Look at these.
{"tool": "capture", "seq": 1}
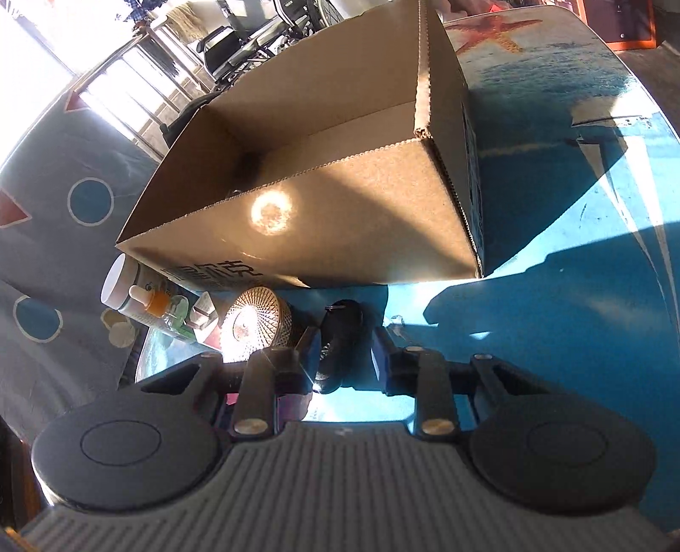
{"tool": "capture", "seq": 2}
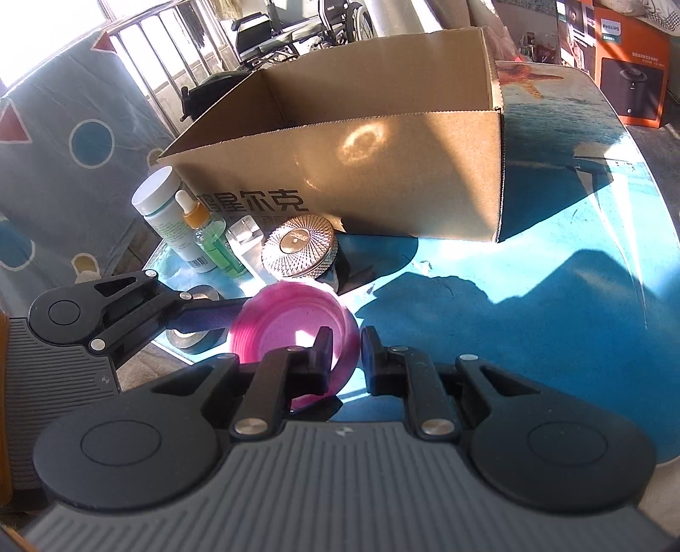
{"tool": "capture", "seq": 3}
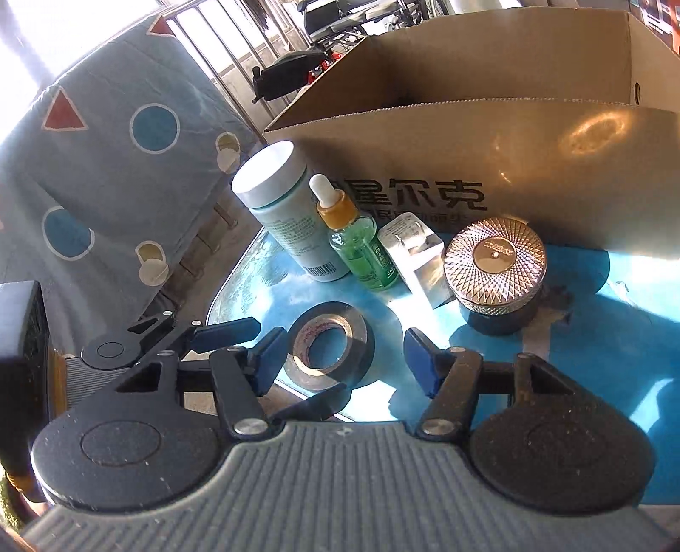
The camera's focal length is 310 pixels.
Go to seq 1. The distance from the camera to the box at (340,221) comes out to 158 millimetres.
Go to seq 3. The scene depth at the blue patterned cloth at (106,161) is 920 millimetres.
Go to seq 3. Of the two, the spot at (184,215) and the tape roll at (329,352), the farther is the spot at (184,215).
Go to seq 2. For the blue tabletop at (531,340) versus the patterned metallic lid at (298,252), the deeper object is the patterned metallic lid.
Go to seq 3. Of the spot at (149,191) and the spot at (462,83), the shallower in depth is the spot at (462,83).
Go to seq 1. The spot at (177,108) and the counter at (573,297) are 1990 millimetres apart.
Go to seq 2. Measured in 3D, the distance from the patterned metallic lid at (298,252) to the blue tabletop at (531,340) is 174 millimetres.
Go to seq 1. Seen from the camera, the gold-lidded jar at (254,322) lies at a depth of 204 millimetres.
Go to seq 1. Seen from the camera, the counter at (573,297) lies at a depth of 149 millimetres.
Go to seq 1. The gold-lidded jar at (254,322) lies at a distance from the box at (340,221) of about 95 millimetres.
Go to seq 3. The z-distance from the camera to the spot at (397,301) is 230 millimetres.
